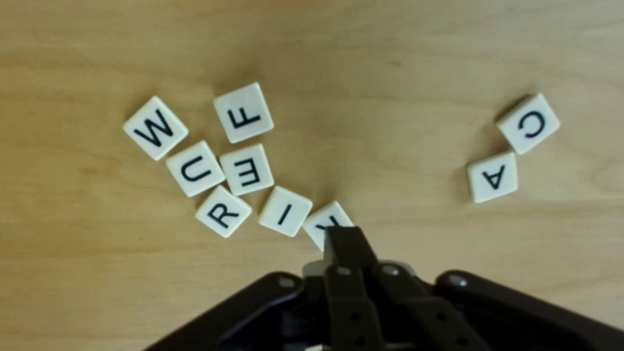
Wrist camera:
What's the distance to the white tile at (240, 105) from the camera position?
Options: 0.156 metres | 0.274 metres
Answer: 0.156 metres
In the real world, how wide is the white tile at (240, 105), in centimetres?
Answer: 1.9 centimetres
